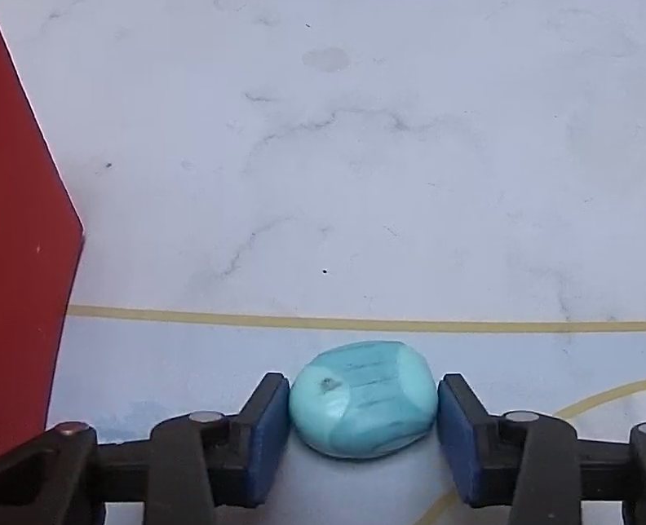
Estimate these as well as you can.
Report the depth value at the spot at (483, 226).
The depth is 0.209 m.
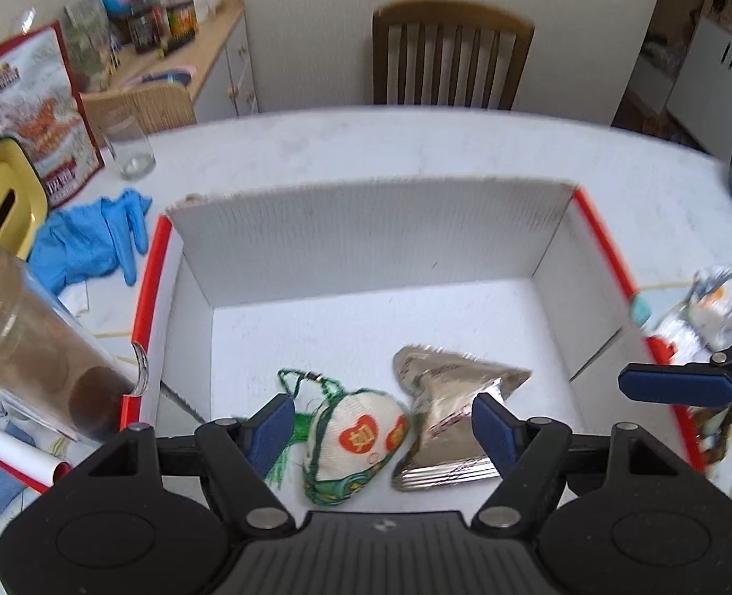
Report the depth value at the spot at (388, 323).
The depth is 0.304 m.
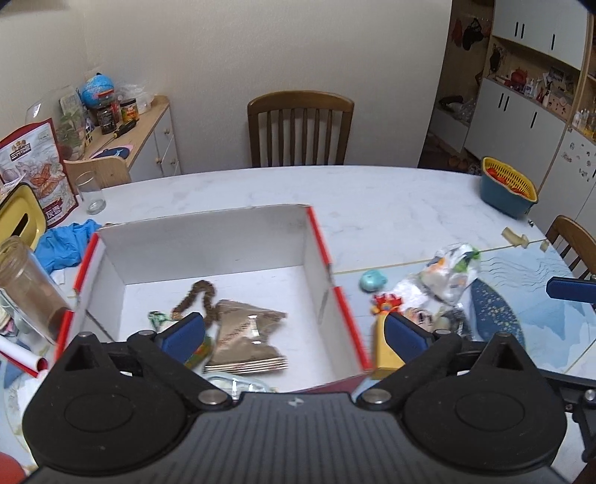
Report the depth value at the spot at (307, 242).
The depth is 0.353 m.
